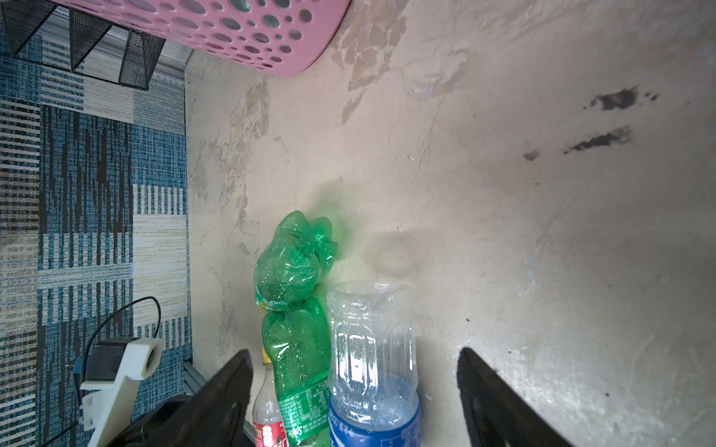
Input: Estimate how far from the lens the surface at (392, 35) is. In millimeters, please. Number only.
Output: 206
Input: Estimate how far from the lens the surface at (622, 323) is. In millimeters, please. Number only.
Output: 118
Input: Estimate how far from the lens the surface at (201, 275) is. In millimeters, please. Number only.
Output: 551
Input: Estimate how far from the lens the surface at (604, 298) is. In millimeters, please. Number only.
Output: 122
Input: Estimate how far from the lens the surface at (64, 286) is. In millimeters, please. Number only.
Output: 519
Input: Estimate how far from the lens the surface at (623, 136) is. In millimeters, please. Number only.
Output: 118
